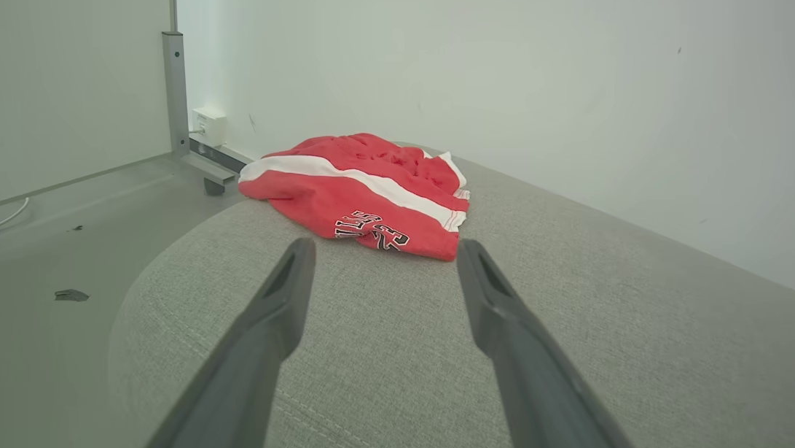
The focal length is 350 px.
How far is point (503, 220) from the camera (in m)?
0.38
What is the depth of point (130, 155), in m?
0.85
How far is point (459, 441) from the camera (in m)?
0.20
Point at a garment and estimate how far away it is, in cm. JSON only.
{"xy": [363, 190], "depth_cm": 34.5}
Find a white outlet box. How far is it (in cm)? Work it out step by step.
Position in the image: (208, 119)
Edge pixels: (208, 108), (208, 145)
Size in pixels = 145 - 108 = 37 px
Actual size ≈ 10.1 cm
Distance from the camera = focal length · actual size / size in pixels = 350 · 10.1 / 37 = 95.5 cm
